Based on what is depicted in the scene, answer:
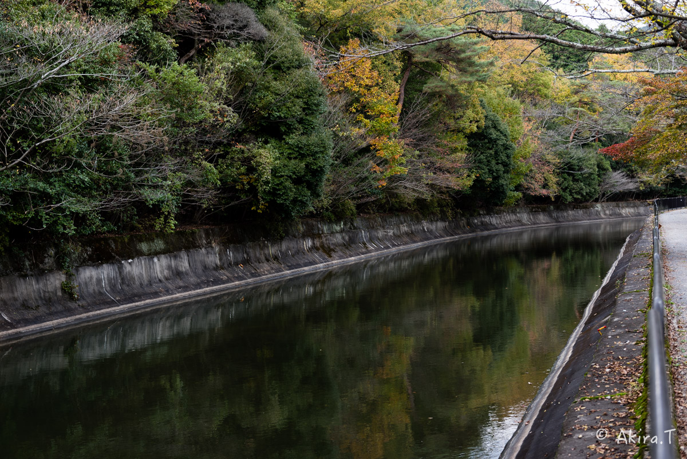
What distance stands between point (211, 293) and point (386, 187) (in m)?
17.8

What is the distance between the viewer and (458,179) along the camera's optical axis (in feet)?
135

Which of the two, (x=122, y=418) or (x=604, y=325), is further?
(x=604, y=325)

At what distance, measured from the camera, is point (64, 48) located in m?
13.5

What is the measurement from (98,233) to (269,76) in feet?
28.5

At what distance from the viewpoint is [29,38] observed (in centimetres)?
1340

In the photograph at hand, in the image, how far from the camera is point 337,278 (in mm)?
24188

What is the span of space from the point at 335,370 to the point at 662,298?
19.7 feet

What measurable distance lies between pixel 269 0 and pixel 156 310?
1470 centimetres

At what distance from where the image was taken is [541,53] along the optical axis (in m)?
64.6

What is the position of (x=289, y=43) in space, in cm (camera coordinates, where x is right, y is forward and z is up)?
(-209, 2369, 727)

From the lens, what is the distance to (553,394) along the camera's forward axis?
8.30m

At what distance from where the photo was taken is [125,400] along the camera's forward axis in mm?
9680

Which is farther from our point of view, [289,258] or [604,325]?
[289,258]

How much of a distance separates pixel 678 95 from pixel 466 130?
2623 centimetres

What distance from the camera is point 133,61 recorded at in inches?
751

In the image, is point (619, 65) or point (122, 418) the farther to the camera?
point (619, 65)

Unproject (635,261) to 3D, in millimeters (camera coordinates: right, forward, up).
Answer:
(8568, 17766, -923)

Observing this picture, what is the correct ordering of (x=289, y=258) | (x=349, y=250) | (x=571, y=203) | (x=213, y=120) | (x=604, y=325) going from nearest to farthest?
(x=604, y=325), (x=213, y=120), (x=289, y=258), (x=349, y=250), (x=571, y=203)

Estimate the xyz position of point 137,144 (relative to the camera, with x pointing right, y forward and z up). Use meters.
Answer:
(-5.86, 17.25, 2.41)

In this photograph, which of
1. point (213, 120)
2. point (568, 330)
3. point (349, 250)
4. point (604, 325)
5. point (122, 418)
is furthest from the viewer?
point (349, 250)

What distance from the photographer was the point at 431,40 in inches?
347

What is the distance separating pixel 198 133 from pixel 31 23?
6760mm
